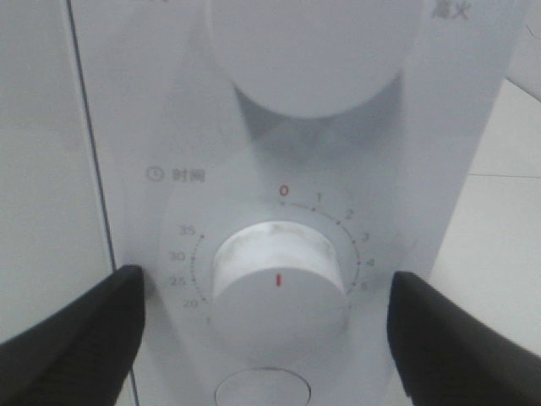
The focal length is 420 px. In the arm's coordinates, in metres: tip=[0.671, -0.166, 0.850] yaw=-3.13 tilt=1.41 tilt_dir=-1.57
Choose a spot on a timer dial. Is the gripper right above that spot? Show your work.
Timer dial: at (279, 280)
Spot straight below the gripper: (288, 330)
Error right in the image ≈ -0.005 m
Error up in the image ≈ -0.004 m
Image right, in the arm's axes = (cos(yaw), sin(yaw)) = (cos(-3.13), sin(-3.13)) = (-1.000, -0.012)
Image up, in the arm's axes = (-sin(yaw), cos(yaw)) = (0.012, -1.000)
Move = error right * image right + error up * image up = -0.005 * (-1.000, -0.012) + (-0.004) * (0.012, -1.000) = (0.005, 0.004) m
Target = tip + move = (0.671, -0.166) + (0.005, 0.004) = (0.676, -0.162) m
Length of the move = sqrt(0.005^2 + 0.004^2) = 0.006 m
Lined up (within 0.02 m)? 0.006 < 0.02, so yes
